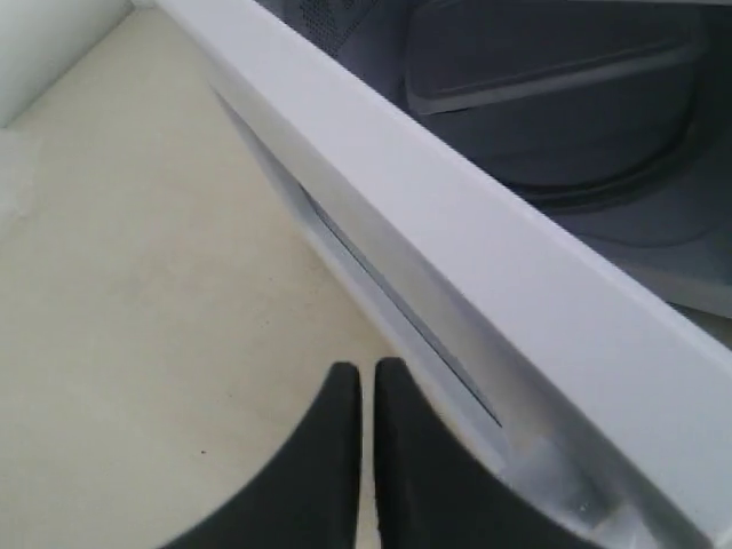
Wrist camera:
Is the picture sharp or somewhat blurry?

Somewhat blurry

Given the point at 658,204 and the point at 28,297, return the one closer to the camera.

The point at 658,204

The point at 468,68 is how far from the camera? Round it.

16 inches

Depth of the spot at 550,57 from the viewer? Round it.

15 inches

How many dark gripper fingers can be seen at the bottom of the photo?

Two

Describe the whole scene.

A pale beige surface fills the left side, and a long white edge or panel runs diagonally across the view. Dark grey shapes are visible beyond it at the upper right. Two dark gripper fingers reach in from the bottom of the photo.

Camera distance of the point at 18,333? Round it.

22 inches

